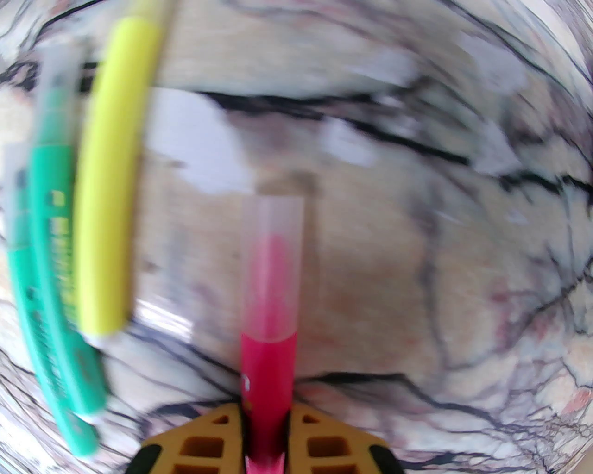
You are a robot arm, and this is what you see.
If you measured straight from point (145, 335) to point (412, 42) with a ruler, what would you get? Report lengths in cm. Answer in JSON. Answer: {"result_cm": 12.9}
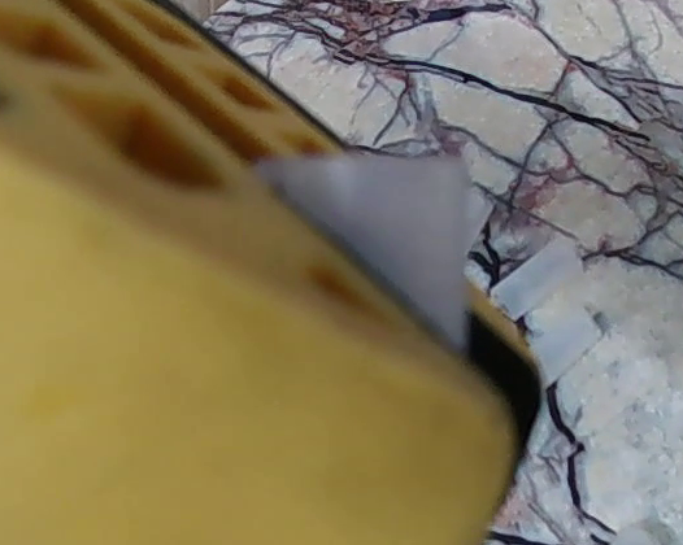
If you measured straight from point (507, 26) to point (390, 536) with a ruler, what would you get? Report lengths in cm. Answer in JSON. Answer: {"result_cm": 44.2}
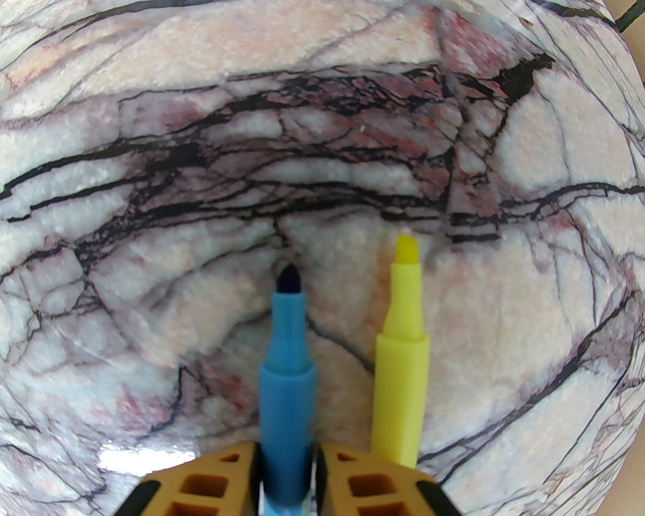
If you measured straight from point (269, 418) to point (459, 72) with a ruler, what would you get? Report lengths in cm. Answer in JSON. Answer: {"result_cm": 12.0}
